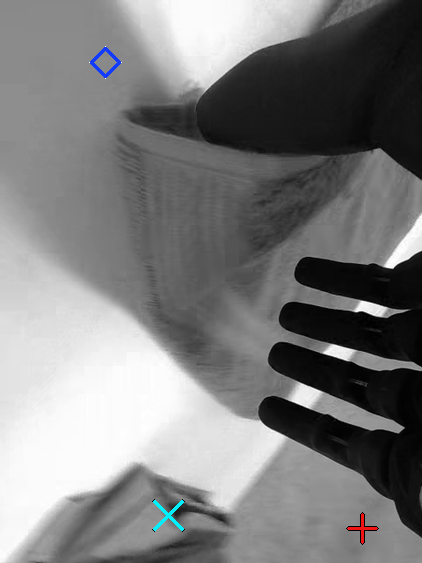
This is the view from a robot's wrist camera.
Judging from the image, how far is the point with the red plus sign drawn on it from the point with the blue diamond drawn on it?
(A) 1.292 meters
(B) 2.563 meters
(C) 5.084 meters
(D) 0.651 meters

(D)

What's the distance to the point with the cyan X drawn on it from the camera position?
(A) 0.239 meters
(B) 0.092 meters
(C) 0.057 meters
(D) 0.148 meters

(A)

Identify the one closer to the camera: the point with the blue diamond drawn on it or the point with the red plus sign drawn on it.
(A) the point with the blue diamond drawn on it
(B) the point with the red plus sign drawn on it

(A)

